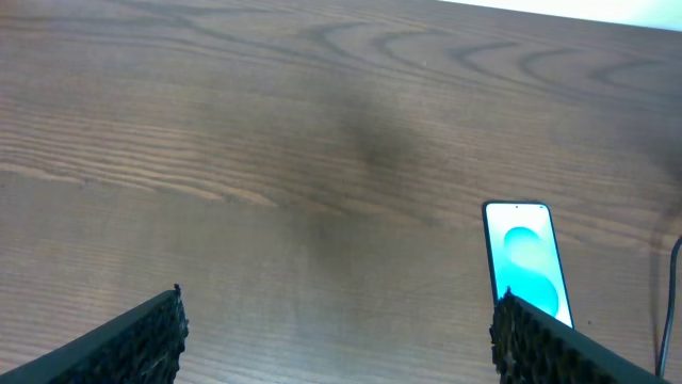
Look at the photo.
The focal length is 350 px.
What is the depth gap between the gripper fingertips and the phone, along the approach direction only?
A. 26.9 inches
B. 18.6 inches
C. 12.9 inches
D. 8.9 inches
D. 8.9 inches
The gripper must shift which way to line up with the phone, left or right?
A. left
B. right
B. right
